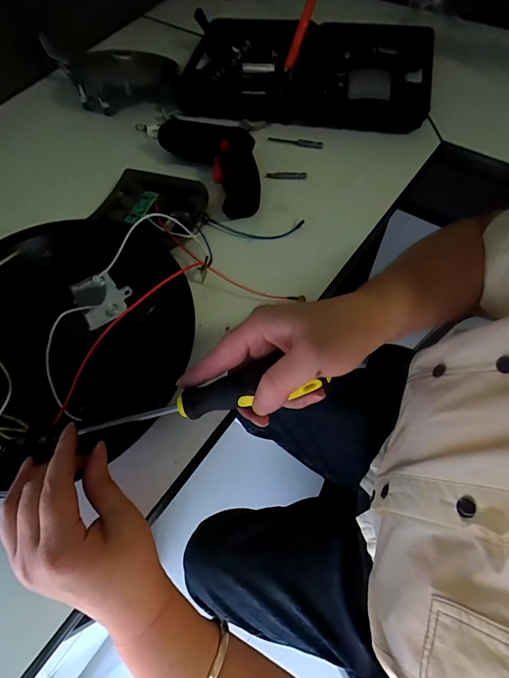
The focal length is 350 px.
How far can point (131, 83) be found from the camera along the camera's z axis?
0.472 m

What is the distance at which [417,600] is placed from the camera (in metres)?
0.216

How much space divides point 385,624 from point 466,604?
7.4cm

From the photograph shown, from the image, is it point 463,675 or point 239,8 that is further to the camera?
point 239,8

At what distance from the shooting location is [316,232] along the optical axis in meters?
0.385

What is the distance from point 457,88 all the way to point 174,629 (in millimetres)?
708

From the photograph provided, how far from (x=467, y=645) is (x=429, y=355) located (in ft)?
0.628

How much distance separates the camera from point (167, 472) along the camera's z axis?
287mm

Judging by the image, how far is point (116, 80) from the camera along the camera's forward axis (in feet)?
1.510

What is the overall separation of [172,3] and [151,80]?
0.853 ft

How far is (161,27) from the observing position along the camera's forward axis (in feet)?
2.027

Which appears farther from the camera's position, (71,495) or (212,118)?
(212,118)

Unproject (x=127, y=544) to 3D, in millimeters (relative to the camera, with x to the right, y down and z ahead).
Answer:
(-77, 125, 213)

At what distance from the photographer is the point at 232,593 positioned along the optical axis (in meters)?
0.462

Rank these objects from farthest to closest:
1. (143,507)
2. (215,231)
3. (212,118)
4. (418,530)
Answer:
(212,118), (215,231), (143,507), (418,530)

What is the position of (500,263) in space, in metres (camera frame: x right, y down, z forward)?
(0.190, -0.059, 0.271)

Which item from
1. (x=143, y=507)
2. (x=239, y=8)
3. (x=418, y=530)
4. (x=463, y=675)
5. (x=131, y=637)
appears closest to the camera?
(x=463, y=675)

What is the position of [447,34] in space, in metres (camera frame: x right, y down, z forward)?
(0.285, -0.450, 0.518)

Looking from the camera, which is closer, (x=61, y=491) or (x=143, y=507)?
(x=61, y=491)

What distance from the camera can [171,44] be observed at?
2.001 ft

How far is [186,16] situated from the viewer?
0.598 meters

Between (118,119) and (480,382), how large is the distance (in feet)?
1.835

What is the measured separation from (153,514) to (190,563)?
0.288 metres
